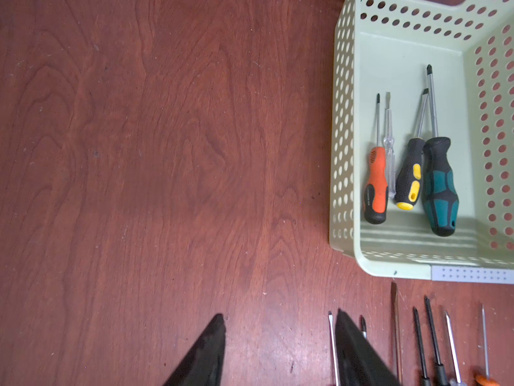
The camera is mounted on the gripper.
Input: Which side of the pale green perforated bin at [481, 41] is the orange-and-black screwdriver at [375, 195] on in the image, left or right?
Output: left
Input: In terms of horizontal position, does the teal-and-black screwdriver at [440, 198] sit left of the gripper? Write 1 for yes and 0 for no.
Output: 0
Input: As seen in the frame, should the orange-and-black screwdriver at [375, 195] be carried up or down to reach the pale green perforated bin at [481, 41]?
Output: up
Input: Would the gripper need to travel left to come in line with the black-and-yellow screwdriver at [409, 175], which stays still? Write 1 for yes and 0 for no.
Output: 0
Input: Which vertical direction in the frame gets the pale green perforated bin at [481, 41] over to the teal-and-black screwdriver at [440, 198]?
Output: down
